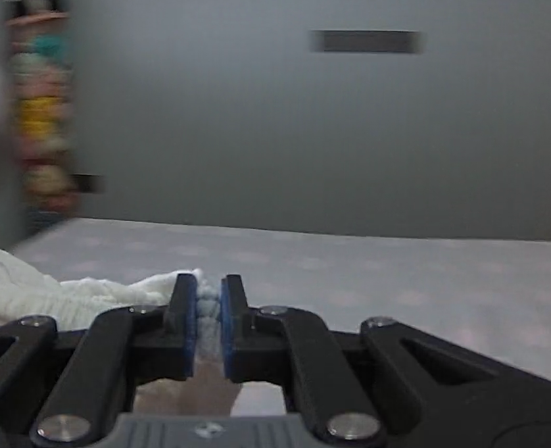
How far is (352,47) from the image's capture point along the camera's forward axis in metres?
1.784

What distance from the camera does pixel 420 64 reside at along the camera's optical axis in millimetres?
1742

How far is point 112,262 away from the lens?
110.4 centimetres

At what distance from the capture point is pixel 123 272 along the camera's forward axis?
1063 mm

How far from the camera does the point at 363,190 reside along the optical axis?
190.5 cm

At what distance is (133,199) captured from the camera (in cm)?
217.2

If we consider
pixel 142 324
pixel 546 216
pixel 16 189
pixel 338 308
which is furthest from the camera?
pixel 16 189

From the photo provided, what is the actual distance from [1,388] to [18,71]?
224.5cm

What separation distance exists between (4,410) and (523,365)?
807mm

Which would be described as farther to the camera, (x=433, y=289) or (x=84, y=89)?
(x=84, y=89)

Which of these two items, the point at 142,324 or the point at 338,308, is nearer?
the point at 142,324

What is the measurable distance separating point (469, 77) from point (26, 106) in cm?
187.6

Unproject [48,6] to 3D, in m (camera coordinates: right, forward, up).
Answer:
(-1.013, 1.875, 0.973)

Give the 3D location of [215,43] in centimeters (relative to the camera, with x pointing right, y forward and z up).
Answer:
(-23.4, 189.1, 73.3)

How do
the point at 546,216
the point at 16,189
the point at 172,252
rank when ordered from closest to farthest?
the point at 172,252 < the point at 546,216 < the point at 16,189

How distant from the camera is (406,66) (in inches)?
69.11

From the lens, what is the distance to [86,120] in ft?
6.954

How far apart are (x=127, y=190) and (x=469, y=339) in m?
1.747

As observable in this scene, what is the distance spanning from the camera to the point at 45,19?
1841 mm

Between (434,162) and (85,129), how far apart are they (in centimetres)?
155.1

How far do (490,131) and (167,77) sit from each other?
4.418 feet

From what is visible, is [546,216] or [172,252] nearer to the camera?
[172,252]

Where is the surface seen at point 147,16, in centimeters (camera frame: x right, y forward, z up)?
(-53.8, 191.3, 88.9)
